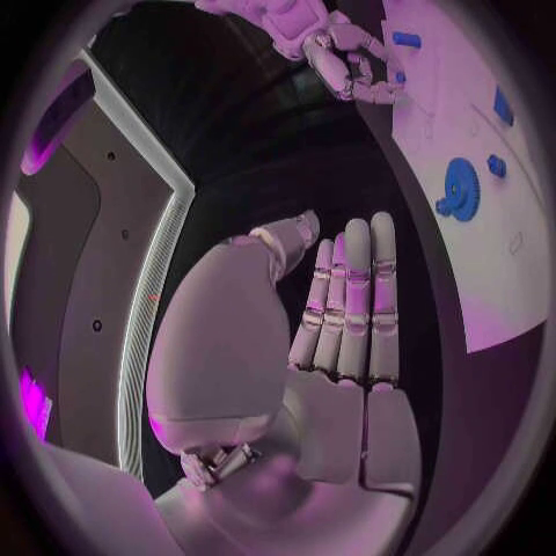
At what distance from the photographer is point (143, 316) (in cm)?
98.9

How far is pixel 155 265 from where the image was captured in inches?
44.26

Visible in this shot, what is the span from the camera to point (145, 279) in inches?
41.20

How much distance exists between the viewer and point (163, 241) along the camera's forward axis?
1197 millimetres

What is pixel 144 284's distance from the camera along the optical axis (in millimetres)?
1034
